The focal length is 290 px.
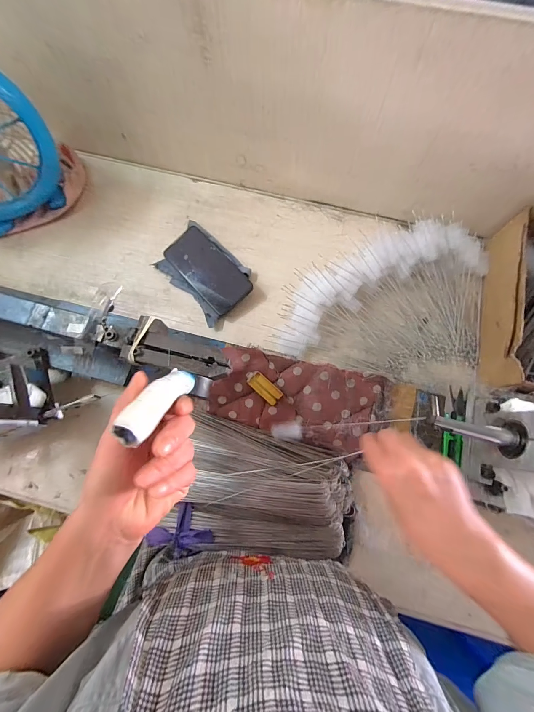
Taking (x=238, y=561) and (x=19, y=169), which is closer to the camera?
(x=238, y=561)

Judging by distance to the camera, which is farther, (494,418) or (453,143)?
(453,143)

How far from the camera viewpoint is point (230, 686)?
0.599 feet

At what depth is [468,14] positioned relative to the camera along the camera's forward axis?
0.965 ft

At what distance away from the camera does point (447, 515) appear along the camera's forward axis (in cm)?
24.9

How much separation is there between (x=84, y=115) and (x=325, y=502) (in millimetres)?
725

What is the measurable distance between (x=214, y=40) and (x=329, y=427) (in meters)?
0.510

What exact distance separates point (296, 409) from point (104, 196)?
1.744 ft

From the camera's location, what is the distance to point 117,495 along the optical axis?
0.720 ft

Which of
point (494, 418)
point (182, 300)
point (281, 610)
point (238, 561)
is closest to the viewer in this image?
point (281, 610)

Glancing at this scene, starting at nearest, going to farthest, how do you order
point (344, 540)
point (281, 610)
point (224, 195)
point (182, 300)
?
1. point (281, 610)
2. point (344, 540)
3. point (182, 300)
4. point (224, 195)

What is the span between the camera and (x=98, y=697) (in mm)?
184

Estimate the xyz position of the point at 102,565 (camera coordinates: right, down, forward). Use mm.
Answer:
(-131, 166, 233)

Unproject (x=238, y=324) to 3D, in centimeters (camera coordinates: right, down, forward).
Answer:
(-4.8, -5.5, 50.3)

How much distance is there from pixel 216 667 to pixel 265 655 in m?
0.033

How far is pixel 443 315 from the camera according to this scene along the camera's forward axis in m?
0.481

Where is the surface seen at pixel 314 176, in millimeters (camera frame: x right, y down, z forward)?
(82, -313, 513)

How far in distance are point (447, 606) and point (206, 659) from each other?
0.360m

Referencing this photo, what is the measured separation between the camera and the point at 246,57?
0.375 meters

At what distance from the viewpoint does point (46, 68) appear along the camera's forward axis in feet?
1.458

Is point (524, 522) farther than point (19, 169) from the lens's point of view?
No

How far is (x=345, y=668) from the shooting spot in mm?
196

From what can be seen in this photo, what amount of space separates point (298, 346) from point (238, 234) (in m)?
0.243
